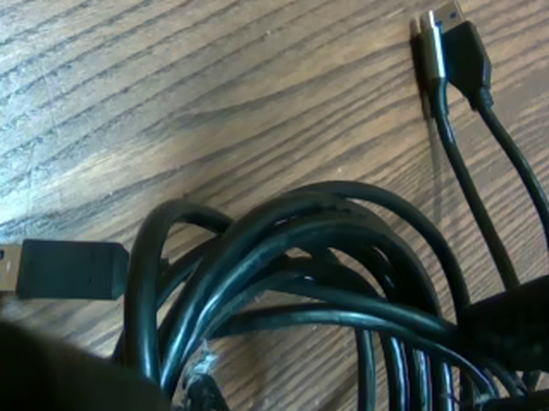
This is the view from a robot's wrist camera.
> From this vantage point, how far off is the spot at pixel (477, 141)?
approximately 269 mm
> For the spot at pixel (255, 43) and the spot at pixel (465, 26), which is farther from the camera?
the spot at pixel (465, 26)
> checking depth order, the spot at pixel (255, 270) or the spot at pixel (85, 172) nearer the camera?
the spot at pixel (255, 270)
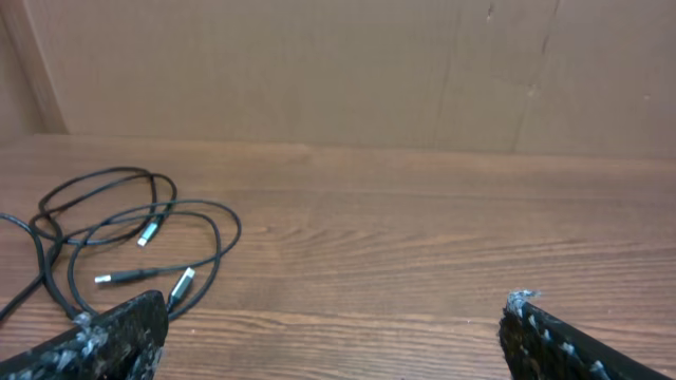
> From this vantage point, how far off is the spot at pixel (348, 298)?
approximately 314 mm
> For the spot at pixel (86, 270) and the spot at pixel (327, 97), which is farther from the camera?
the spot at pixel (327, 97)
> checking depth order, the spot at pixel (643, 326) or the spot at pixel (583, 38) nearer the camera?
the spot at pixel (643, 326)
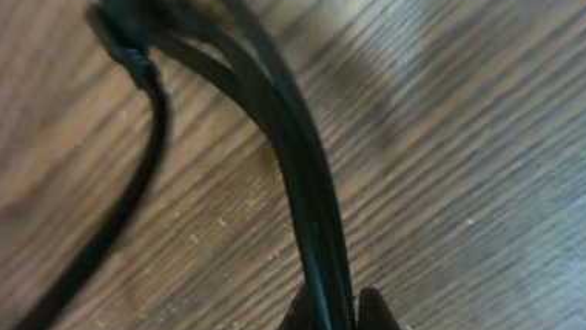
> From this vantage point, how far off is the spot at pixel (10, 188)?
approximately 196 mm
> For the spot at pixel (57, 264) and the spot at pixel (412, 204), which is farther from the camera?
the spot at pixel (57, 264)
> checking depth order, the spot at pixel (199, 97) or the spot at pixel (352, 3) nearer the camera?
the spot at pixel (352, 3)
